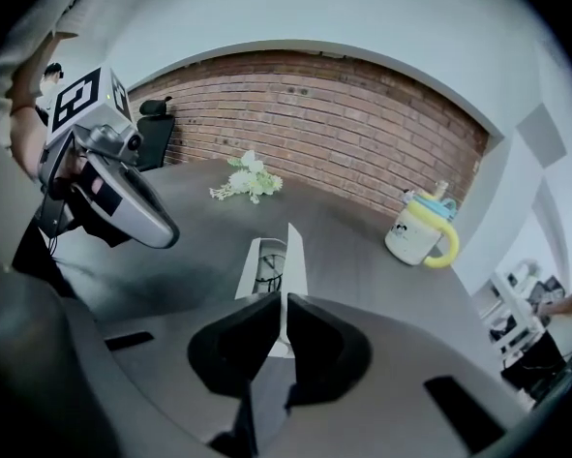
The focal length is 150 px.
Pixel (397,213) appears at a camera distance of 0.696 m.
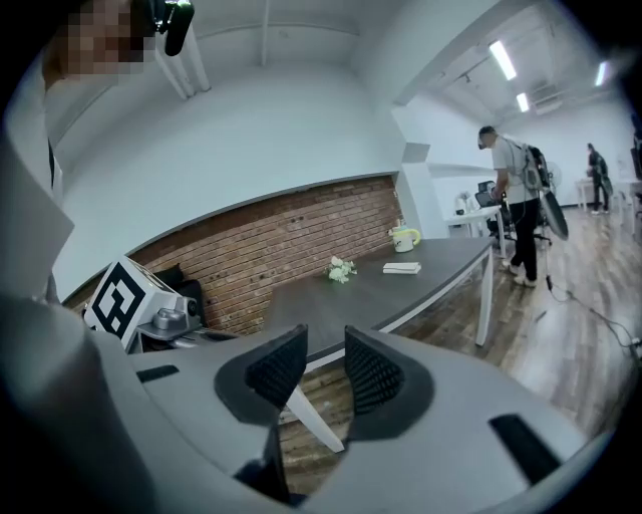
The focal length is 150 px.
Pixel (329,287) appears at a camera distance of 0.736 m.
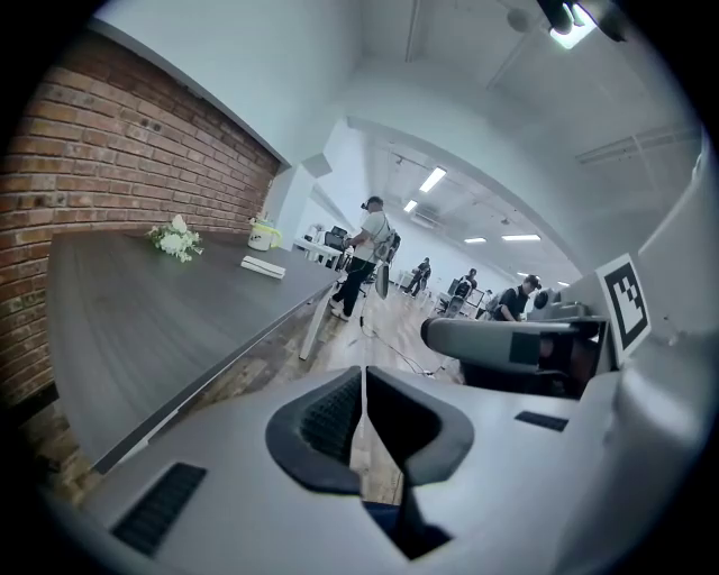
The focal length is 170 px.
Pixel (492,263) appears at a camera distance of 4.268 m.
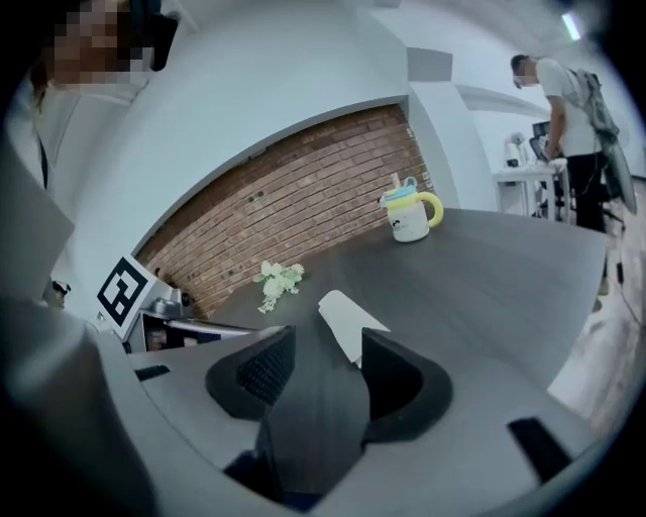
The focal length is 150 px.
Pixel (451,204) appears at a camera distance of 0.762 m.
